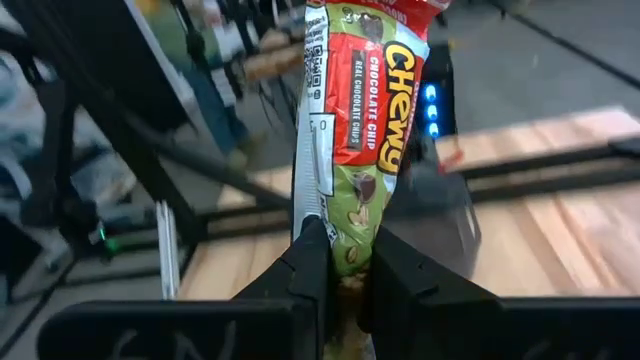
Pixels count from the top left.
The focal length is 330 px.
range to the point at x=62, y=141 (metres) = 0.596
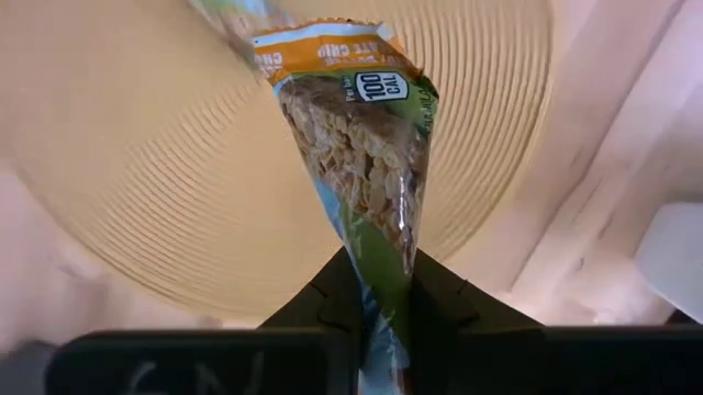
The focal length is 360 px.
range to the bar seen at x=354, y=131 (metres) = 0.074
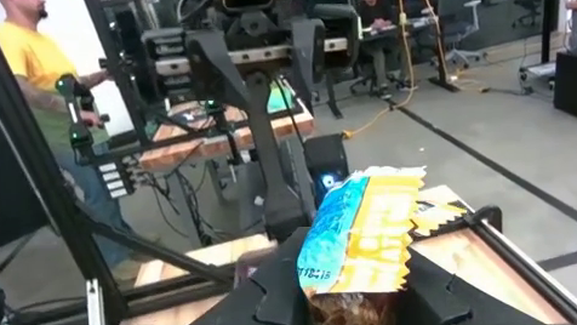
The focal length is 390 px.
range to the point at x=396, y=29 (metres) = 4.311
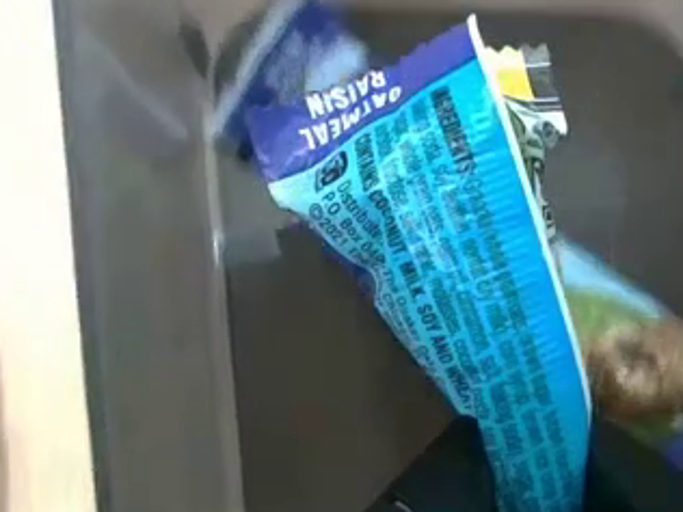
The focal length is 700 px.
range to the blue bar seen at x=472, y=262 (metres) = 0.083
